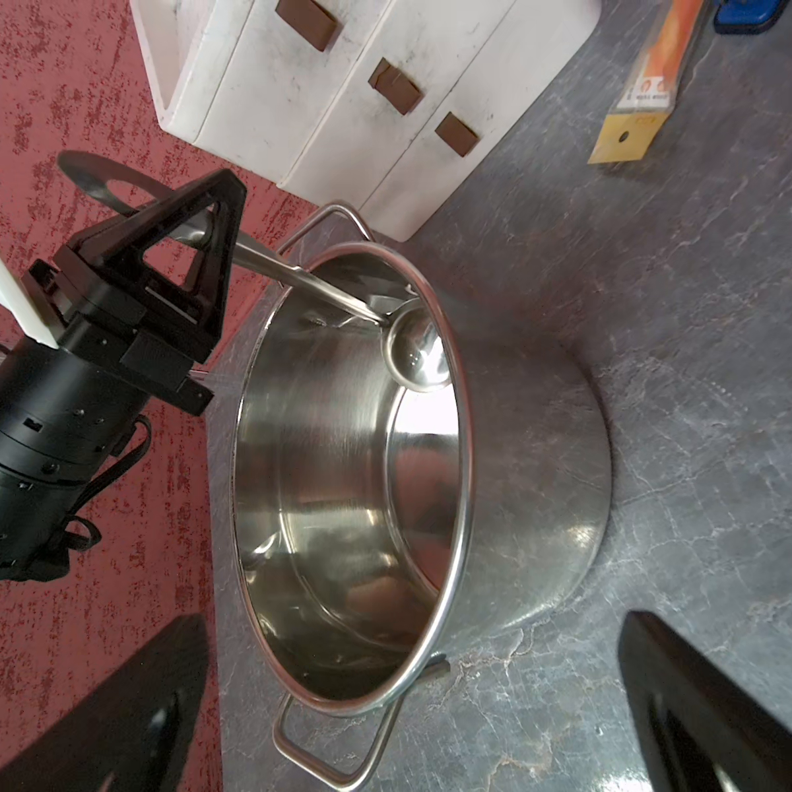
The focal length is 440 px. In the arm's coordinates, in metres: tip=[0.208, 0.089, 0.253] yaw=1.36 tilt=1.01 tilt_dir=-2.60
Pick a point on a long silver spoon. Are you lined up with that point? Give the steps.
Long silver spoon: at (301, 278)
Spot straight below the gripper: (725, 546)
Error right in the image ≈ -0.174 m
Error up in the image ≈ 0.156 m
Image right, in the arm's axes = (cos(yaw), sin(yaw)) = (cos(1.36), sin(1.36)) = (0.209, 0.978)
Image up, in the arm's axes = (-sin(yaw), cos(yaw)) = (-0.978, 0.209)
Move = error right × image right + error up × image up = -0.174 × (0.209, 0.978) + 0.156 × (-0.978, 0.209) = (-0.189, -0.138) m
Target = tip + move = (0.208, 0.089) + (-0.189, -0.138) = (0.019, -0.049) m
Length of the move = √((-0.189)² + (-0.138)²) = 0.234 m
Lined up (within 0.02 m)? 0.234 ≥ 0.02, so no
